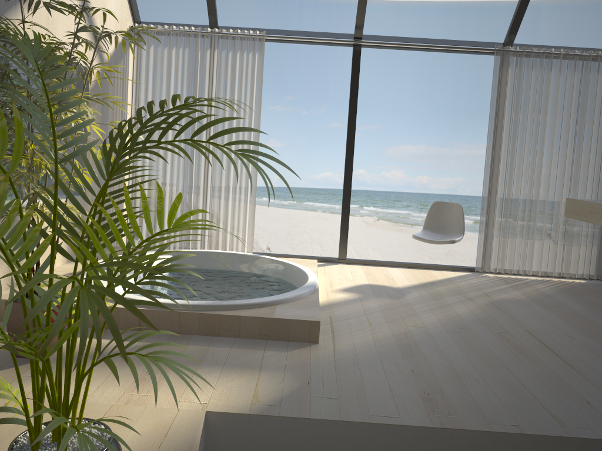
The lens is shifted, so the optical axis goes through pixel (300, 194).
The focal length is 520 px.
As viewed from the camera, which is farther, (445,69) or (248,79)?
(445,69)

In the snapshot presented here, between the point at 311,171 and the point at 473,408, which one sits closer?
the point at 473,408

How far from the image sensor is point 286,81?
48.9ft

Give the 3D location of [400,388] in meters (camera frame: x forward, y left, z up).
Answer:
(2.31, -0.44, -0.86)

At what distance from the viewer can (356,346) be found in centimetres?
280

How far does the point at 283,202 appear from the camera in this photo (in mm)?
15185

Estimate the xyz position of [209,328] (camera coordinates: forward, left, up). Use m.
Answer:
(2.80, 0.49, -0.72)

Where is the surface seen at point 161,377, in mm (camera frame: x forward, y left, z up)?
(2270, 607, -799)

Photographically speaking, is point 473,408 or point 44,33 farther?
point 44,33

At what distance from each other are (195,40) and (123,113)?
3.04ft

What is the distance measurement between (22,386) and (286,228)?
45.9ft

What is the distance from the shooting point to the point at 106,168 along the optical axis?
1.27 meters

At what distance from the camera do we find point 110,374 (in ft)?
7.42

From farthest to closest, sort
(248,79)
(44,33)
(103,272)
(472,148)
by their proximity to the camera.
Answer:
(472,148), (248,79), (44,33), (103,272)

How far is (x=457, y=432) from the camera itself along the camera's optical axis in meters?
1.98

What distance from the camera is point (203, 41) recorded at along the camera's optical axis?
4754mm

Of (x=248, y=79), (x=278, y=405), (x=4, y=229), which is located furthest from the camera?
(x=248, y=79)

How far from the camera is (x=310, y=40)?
470 cm

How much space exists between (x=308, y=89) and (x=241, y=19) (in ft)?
8.86

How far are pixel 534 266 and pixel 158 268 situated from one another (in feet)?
14.0

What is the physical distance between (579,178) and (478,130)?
33.5 ft

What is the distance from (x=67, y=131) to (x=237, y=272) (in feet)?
9.80

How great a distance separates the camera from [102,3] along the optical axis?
4085 mm
